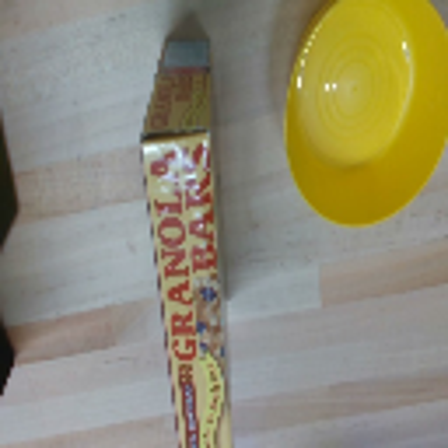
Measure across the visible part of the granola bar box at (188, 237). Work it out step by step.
Physical span ≈ 2.7 cm
Edge pixels: (154, 239), (214, 236)
Span in the image = √((214 − 154)² + (239 − 236)²) = 60 px
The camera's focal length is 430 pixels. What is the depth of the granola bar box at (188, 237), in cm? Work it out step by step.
Distance from the camera = focal length × physical span / span in the image = 430 × 2.7 / 60 = 19.4 cm
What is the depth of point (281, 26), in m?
0.298
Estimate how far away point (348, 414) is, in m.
0.444
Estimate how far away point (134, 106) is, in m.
0.315
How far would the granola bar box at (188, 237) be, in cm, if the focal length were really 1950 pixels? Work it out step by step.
Distance from the camera = focal length × physical span / span in the image = 1950 × 2.7 / 60 = 87.8 cm
